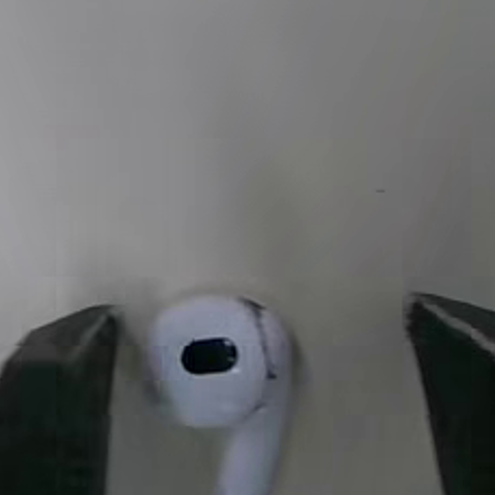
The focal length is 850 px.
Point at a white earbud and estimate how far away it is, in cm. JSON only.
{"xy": [221, 349], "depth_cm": 9.9}
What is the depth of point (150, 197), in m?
0.10
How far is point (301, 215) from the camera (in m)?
0.10
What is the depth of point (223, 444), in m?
0.10
